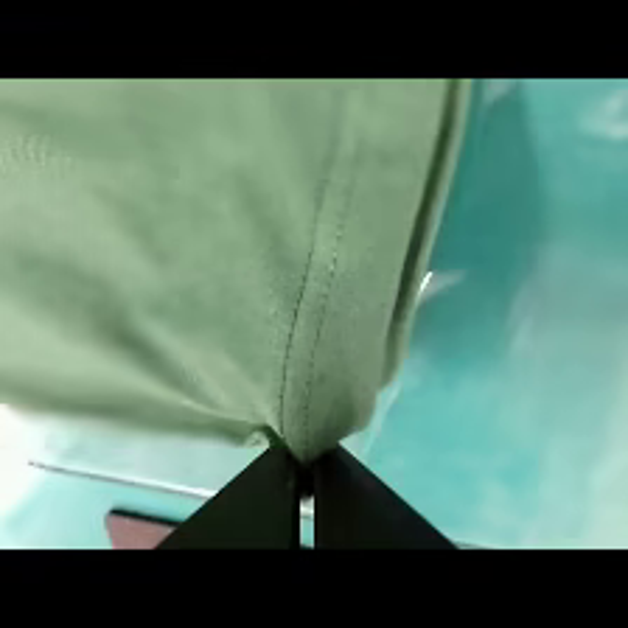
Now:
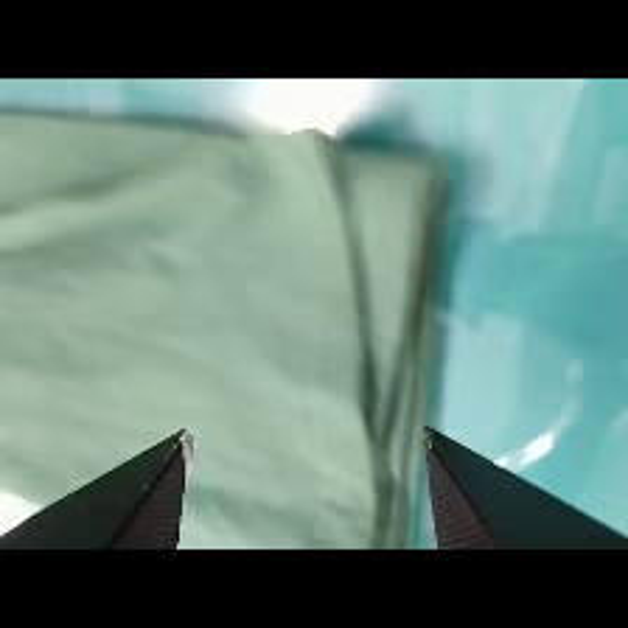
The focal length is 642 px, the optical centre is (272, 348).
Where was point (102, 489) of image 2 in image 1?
on the gripper
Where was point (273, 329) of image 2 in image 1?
out of view
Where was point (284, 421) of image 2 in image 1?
out of view
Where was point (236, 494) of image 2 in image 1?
out of view
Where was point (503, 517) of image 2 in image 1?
on the gripper
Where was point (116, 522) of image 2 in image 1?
on the gripper
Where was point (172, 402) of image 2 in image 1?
out of view
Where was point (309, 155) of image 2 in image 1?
out of view
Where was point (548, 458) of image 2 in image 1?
out of view
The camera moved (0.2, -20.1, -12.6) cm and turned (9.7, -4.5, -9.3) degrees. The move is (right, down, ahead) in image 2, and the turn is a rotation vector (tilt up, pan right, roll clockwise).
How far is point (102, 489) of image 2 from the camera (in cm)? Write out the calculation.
Same point in image 1: it moves with the camera, so can't triangulate
Depth by eye ≈ 13.0 cm
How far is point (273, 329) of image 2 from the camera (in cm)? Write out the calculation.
Same point in image 1: out of view, so can't triangulate
Depth by eye ≈ 22.9 cm
